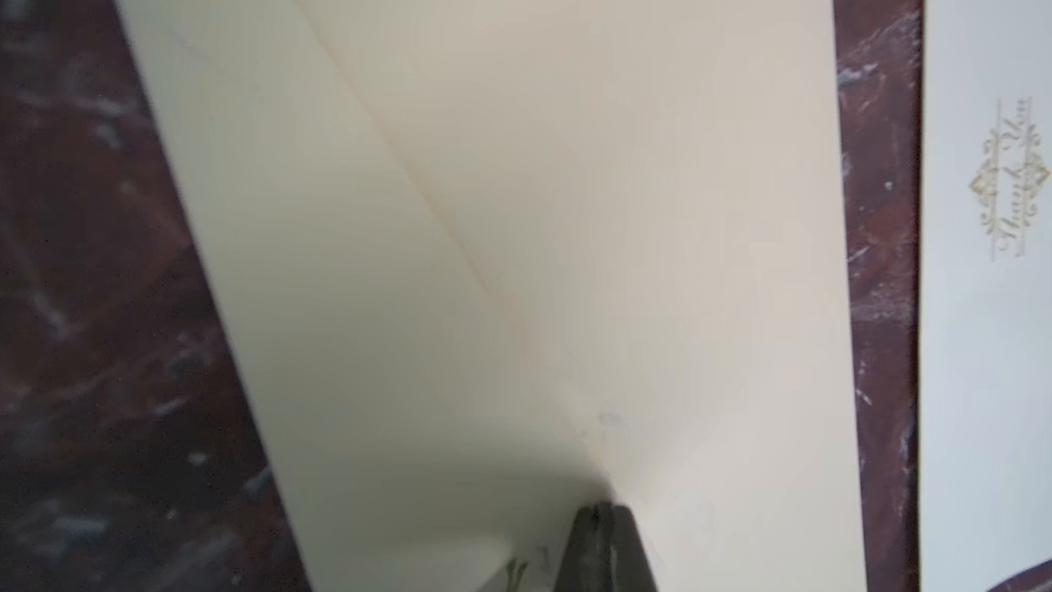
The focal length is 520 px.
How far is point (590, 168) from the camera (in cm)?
8.8
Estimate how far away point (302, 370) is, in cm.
7.7
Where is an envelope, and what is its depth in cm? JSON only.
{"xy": [503, 149], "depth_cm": 8.2}
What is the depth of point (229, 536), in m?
0.077
